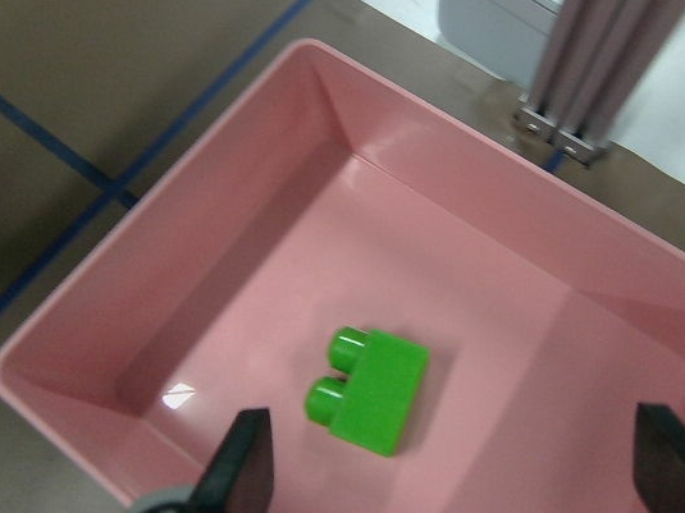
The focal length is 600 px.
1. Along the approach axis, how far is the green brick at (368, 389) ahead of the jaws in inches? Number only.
6.8
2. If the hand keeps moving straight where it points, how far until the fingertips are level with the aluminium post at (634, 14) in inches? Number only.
6.2
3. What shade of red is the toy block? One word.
Green
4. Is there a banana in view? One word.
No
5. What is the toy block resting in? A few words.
A pink plastic bin
